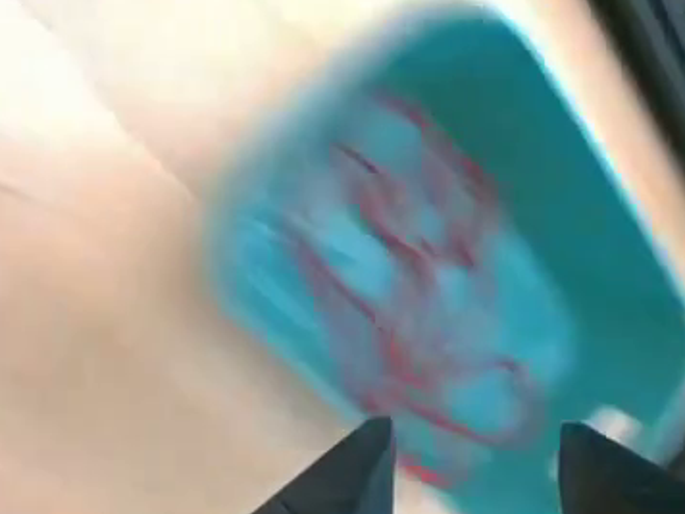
**Question:** In this picture, how far from the camera is the teal basket near <453, 62>? Give it in millimetres. Answer in JSON.
**Answer:** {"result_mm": 181}

**Question:** Could you tell me how far to the left or right the teal basket near <453, 62> is from the fingers? Give it in millimetres. Answer in JSON. Count right as positive.
**Answer:** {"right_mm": -3}

**Question:** Quick one: in the hand's frame, is the teal basket near <453, 62> up or down from the tool line, and how far? Give it in millimetres. Answer in JSON. Use signs: + is down.
**Answer:** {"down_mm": -67}

